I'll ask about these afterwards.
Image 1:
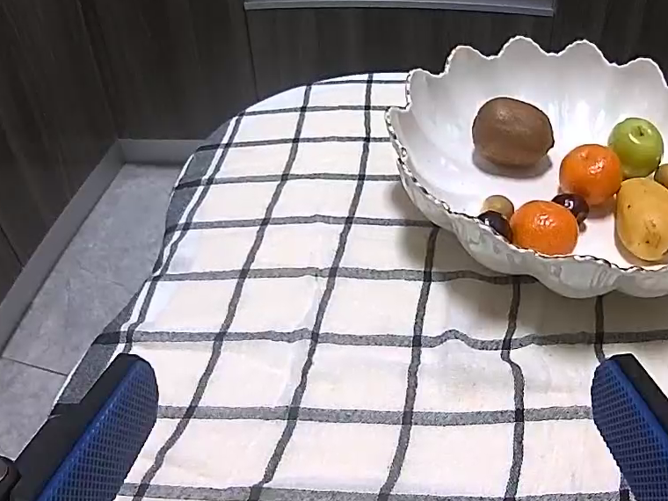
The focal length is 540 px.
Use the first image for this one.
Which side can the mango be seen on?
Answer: right
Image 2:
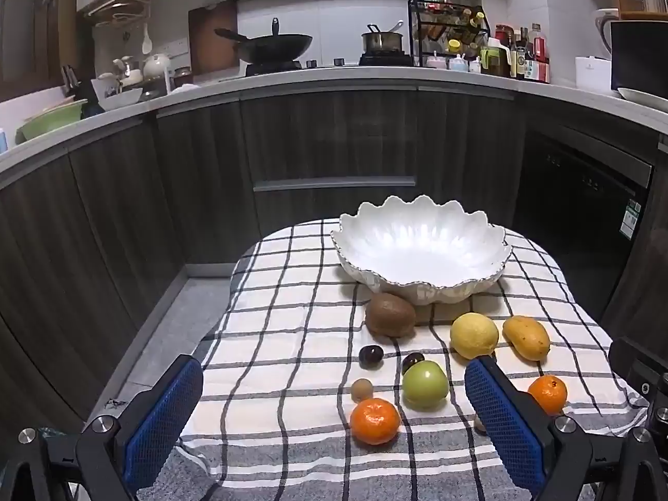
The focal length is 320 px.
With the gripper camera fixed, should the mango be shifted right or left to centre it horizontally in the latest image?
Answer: left
